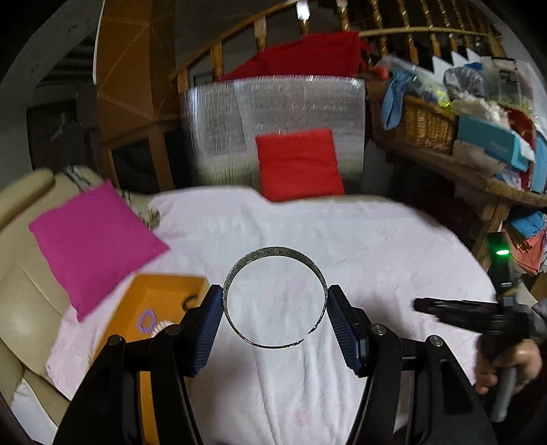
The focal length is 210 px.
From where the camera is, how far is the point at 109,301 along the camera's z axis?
424 mm

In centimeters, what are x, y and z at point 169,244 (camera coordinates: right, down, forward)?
(-36.0, 3.0, 66.7)

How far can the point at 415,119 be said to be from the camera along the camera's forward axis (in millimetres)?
601

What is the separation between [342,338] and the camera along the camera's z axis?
84mm

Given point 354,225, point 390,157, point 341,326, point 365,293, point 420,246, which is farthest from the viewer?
point 390,157

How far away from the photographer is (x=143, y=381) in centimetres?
26.0

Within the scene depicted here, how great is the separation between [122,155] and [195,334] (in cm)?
117.3

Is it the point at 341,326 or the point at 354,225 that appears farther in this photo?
the point at 354,225

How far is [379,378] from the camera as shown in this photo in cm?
4.9

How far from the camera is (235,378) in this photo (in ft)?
0.928

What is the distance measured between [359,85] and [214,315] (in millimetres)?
1218

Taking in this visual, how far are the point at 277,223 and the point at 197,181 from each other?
71.1 cm

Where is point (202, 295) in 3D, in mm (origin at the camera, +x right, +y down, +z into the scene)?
(-132, 113, 369)

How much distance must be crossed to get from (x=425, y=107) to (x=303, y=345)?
0.909 metres

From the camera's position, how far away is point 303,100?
0.919 metres

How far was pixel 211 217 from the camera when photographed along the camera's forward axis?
0.722 m

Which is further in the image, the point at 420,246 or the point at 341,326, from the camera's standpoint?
the point at 420,246

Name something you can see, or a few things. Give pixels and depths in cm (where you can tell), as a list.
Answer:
- purple bead bracelet (147, 319)
- magenta cushion (92, 243): 43.6 cm
- pale pink cloth (359, 239): 57.2 cm
- dark metal bangle (273, 297)
- orange box (154, 294): 43.7 cm
- red cushion (297, 164): 96.3 cm
